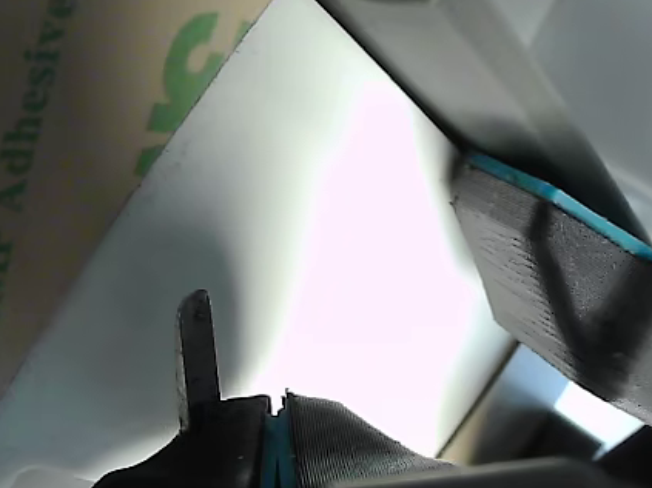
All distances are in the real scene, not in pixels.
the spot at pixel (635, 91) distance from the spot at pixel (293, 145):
21.8 cm
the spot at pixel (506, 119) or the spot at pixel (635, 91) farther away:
the spot at pixel (635, 91)
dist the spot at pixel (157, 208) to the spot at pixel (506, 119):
4.6 cm
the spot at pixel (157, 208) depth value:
11.7 cm
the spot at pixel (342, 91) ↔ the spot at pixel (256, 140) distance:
1.4 cm
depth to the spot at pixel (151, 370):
13.0 cm
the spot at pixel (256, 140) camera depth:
12.3 cm
